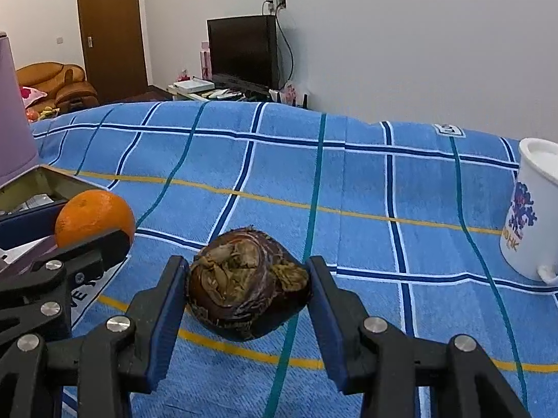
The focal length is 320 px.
Can you tell how far the dark brown fruit is from the camera? -> 4 in
camera to the orange distance pls -> 6 in
The dark brown fruit less wide than 3.5 in? (Y/N) -> Y
